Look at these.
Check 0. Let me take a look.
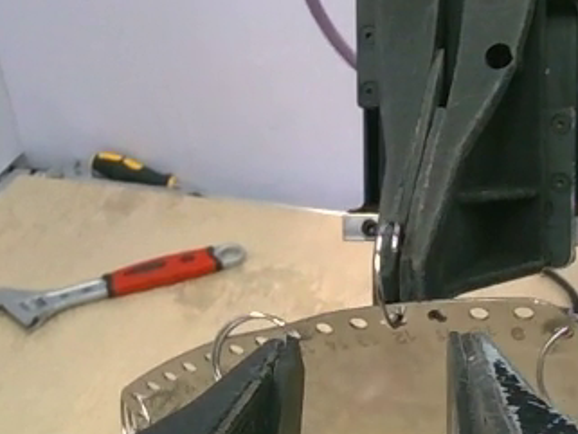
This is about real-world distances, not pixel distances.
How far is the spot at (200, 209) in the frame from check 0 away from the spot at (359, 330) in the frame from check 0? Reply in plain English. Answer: Best guess: 72.9 cm.
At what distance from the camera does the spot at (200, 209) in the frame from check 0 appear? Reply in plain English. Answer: About 89.3 cm.
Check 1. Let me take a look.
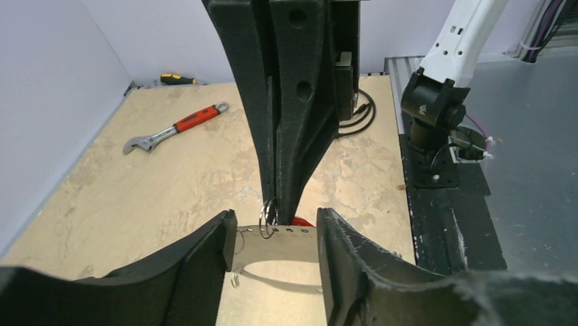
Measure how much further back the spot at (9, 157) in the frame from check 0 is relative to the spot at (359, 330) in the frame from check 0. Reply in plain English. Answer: The spot at (9, 157) in the frame from check 0 sits 85.0 cm further back.
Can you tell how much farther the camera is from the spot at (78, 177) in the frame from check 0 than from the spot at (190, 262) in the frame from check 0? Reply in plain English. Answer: 18.9 cm more distance.
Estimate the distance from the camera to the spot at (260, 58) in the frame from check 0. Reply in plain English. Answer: Approximately 85.4 cm.
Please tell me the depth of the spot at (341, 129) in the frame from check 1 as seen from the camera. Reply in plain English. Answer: The spot at (341, 129) in the frame from check 1 sits about 60.5 cm away.
